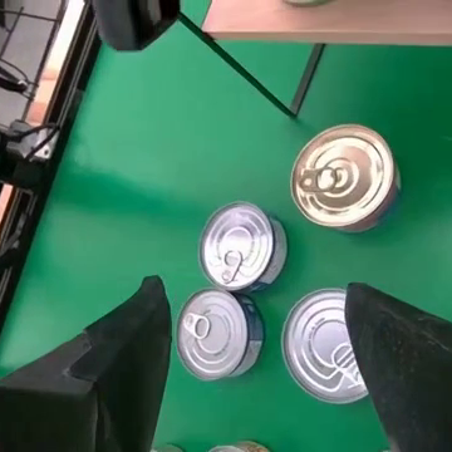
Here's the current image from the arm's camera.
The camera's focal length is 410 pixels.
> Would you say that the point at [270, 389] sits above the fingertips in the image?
no
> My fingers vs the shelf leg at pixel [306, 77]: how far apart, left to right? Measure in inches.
right: 3.0 inches
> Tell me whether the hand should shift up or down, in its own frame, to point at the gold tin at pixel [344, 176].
down
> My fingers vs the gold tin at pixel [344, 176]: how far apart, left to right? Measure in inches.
right: 3.5 inches
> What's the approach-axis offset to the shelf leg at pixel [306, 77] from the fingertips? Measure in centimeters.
35.6 centimeters
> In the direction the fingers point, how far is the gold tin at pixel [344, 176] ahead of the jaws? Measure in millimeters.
229 millimeters
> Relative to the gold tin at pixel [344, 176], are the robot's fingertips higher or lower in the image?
lower
